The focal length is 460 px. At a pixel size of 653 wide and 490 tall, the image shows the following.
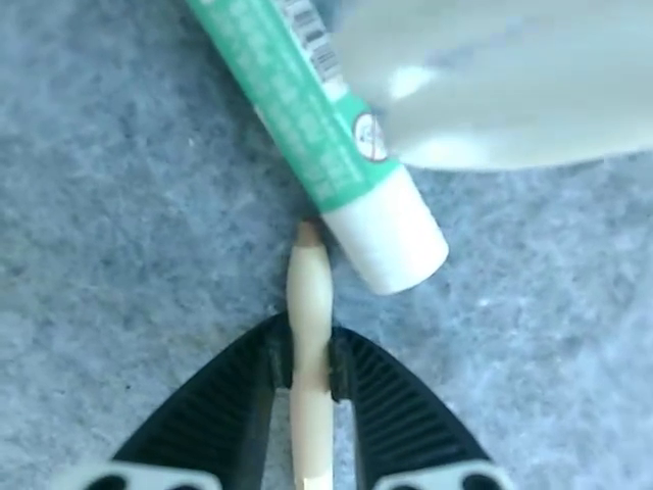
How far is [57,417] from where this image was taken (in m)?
0.127

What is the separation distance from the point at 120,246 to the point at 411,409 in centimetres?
7.6

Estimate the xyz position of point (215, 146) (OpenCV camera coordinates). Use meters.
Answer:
(-0.027, -0.022, 0.101)

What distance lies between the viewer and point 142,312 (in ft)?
0.379

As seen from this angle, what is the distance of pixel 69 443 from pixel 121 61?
105 mm

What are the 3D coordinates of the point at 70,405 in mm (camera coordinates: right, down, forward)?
(-73, 44, 126)

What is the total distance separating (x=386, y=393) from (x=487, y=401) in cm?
4.1

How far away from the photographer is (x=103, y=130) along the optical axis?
0.100 metres

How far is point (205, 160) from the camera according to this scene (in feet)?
0.336

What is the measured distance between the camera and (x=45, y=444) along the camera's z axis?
13.0 cm

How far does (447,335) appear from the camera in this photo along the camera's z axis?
0.383 ft

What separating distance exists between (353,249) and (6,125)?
3.17 inches

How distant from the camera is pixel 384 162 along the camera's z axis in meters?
0.087

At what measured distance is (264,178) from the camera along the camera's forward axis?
0.103 meters

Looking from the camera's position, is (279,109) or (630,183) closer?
(279,109)

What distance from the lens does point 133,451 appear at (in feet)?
0.262

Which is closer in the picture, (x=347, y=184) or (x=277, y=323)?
(x=347, y=184)

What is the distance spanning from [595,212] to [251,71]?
0.081 metres

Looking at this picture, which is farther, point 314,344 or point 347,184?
point 314,344

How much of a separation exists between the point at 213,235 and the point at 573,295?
8.8cm

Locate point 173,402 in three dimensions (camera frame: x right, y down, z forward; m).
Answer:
(-0.033, 0.031, 0.091)
